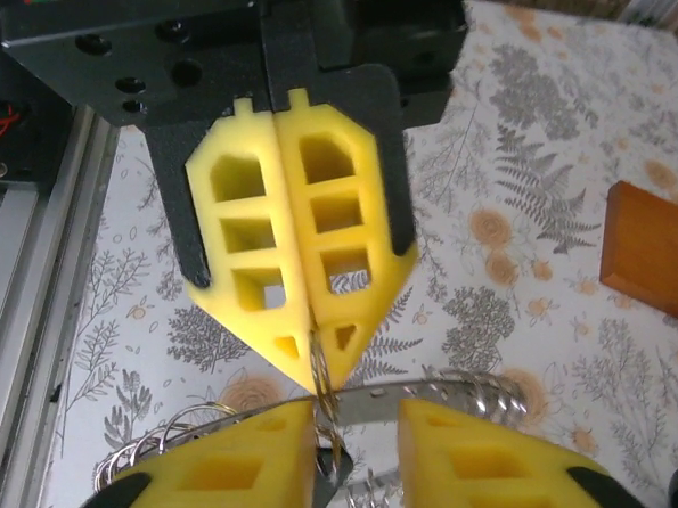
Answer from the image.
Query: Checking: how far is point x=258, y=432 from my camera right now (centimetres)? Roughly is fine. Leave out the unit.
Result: 8
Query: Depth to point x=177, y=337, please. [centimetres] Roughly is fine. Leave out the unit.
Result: 30
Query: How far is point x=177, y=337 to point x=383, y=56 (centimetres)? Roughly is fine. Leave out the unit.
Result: 25
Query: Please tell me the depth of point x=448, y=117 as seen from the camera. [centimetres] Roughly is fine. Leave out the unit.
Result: 46
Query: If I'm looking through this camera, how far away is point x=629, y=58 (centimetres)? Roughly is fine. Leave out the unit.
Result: 58
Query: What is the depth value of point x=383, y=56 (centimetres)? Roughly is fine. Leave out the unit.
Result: 11
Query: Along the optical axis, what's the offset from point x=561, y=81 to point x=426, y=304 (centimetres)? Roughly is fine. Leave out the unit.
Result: -18
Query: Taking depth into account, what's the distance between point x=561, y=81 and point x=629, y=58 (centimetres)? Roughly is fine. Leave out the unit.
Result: 14
